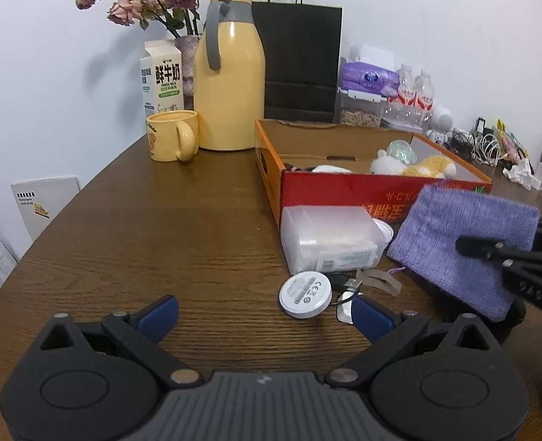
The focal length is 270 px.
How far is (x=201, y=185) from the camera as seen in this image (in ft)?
1.239

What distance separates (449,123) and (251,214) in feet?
2.291

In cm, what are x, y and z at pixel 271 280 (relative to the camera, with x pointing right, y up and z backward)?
(0.0, -5.2, -23.0)

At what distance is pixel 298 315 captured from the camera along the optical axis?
188mm

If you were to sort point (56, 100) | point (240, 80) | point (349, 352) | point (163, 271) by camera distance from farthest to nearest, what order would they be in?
point (56, 100) → point (240, 80) → point (163, 271) → point (349, 352)

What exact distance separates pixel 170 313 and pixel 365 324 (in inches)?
3.78

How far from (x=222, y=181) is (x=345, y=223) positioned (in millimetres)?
210

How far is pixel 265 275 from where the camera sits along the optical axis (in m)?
0.236

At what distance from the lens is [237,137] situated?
1.591 feet

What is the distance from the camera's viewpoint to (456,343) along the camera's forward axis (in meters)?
0.066

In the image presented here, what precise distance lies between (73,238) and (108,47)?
64.4 cm

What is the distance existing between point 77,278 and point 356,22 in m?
0.796

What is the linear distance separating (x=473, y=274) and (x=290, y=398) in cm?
21.0

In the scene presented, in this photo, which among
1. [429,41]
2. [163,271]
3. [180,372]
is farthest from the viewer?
[429,41]

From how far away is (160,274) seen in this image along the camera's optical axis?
22.8 centimetres

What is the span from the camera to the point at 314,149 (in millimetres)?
475

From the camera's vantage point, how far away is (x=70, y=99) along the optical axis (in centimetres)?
62.4

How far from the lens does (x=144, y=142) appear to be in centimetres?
54.5

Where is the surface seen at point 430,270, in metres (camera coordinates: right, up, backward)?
(0.146, -0.044, -0.213)

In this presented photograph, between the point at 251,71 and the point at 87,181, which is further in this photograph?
the point at 87,181

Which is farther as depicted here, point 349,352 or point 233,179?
point 233,179

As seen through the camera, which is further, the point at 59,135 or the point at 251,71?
the point at 59,135

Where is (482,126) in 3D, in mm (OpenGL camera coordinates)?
(711, 322, -663)
